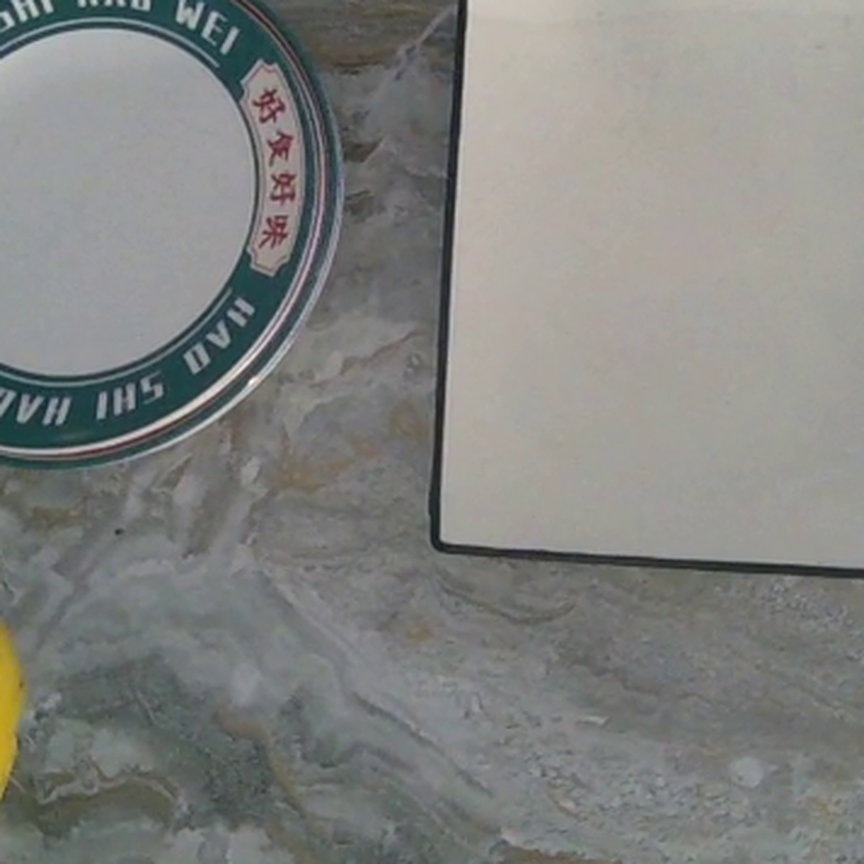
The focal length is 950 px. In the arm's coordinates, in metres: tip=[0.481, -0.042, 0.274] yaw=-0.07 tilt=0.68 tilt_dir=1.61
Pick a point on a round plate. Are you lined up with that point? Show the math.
Round plate: at (78, 204)
Spot straight below the gripper: (551, 572)
Gap right in the image: about -0.170 m
Gap up in the image: about 0.131 m
Image right, in the arm's axes = (cos(yaw), sin(yaw)) = (cos(-0.07), sin(-0.07)) = (0.998, -0.070)
Image up, in the arm's axes = (-sin(yaw), cos(yaw)) = (0.070, 0.998)
Move = gap right * image right + gap up * image up = -0.170 * (0.998, -0.070) + 0.131 * (0.070, 0.998) = (-0.160, 0.143) m
New position = tip + move = (0.481, -0.042) + (-0.160, 0.143) = (0.321, 0.101) m
Length of the move = sqrt((-0.160)^2 + 0.143^2) = 0.215 m
Lined up (within 0.02 m)? 0.215 >= 0.02, so no
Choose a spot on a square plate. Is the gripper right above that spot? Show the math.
Square plate: at (768, 265)
Spot straight below the gripper: (551, 572)
Gap right in the image: about 0.082 m
Gap up in the image: about 0.109 m
Image right, in the arm's axes = (cos(yaw), sin(yaw)) = (cos(-0.07), sin(-0.07)) = (0.998, -0.070)
Image up, in the arm's axes = (-sin(yaw), cos(yaw)) = (0.070, 0.998)
Move = gap right * image right + gap up * image up = 0.082 * (0.998, -0.070) + 0.109 * (0.070, 0.998) = (0.089, 0.103) m
New position = tip + move = (0.481, -0.042) + (0.089, 0.103) = (0.570, 0.061) m
Length of the move = sqrt(0.089^2 + 0.103^2) = 0.136 m
Lined up (within 0.02 m)? 0.136 >= 0.02, so no
